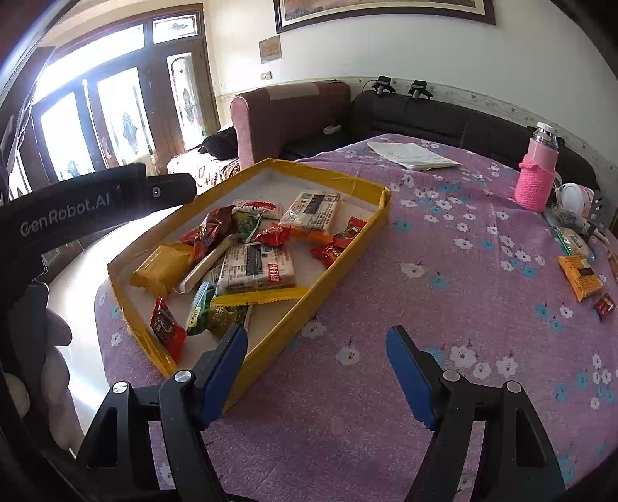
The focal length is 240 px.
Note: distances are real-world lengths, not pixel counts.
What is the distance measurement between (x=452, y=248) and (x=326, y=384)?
0.733ft

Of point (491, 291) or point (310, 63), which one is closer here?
point (491, 291)

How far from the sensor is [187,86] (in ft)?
7.036

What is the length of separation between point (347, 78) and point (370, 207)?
1918 millimetres

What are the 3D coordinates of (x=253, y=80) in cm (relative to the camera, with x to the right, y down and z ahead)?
(-72.3, -215.8, 208.3)

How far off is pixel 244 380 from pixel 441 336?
168 millimetres

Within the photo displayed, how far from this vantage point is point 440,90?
1146mm

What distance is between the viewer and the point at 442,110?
1.108 meters

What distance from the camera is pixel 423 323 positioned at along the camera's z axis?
198mm

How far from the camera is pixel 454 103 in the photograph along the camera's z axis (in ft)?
3.742

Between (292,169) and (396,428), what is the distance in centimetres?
37.8

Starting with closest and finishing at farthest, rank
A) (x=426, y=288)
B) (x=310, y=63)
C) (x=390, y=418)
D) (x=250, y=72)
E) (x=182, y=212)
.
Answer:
(x=390, y=418), (x=426, y=288), (x=182, y=212), (x=310, y=63), (x=250, y=72)

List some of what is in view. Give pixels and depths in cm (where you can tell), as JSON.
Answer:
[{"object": "tray", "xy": [339, 263], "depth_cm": 20.8}, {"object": "orange snack packet", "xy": [579, 275]}, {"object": "pink-sleeved bottle", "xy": [537, 173]}, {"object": "yellow packet", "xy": [164, 266], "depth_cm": 22.7}]

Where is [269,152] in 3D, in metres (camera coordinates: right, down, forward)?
(-0.288, -0.704, 1.347)

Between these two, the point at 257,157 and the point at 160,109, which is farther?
the point at 160,109

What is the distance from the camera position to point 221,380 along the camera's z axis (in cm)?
7.8

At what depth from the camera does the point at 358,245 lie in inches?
9.16

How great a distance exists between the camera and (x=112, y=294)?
23.3cm
